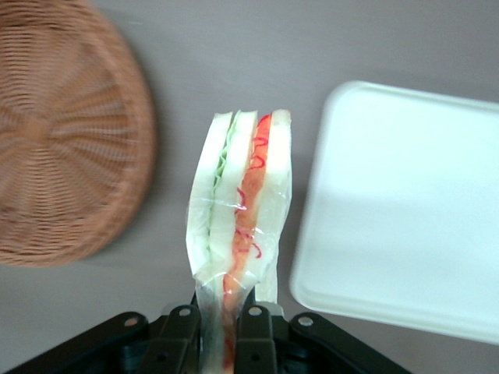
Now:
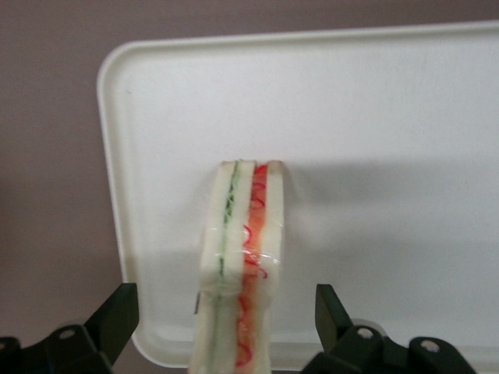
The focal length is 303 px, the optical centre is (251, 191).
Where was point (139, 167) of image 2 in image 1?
[334, 164]
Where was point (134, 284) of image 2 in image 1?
on the gripper
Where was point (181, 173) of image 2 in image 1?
[362, 174]
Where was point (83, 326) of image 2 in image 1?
on the gripper
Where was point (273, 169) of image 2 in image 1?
moved
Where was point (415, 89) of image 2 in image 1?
out of view
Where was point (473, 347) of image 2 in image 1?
out of view
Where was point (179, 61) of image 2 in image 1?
[386, 100]
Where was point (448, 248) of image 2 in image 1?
out of view
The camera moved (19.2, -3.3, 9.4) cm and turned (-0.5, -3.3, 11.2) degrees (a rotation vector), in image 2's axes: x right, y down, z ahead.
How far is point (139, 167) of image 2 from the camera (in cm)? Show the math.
In image 1: (334, 164)
Lens distortion: small
Without the rotation = (334, 164) rotated by (0.5, 3.3, -11.2) degrees = (346, 143)
Disparity in x = 346 − 139 = 207 px
Pixels from centre = 346 − 251 = 95 px
Depth = (focal length × move right − pixels from centre × move ahead) ÷ disparity = (303 × 19.2 − 95 × 9.4) ÷ 207 = (5817.6 − 893) ÷ 207 = 4924.6 ÷ 207 = 23.8 cm
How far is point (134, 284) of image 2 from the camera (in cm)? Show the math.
In image 1: it moves with the camera, so can't triangulate
Estimated depth ≈ 14.6 cm
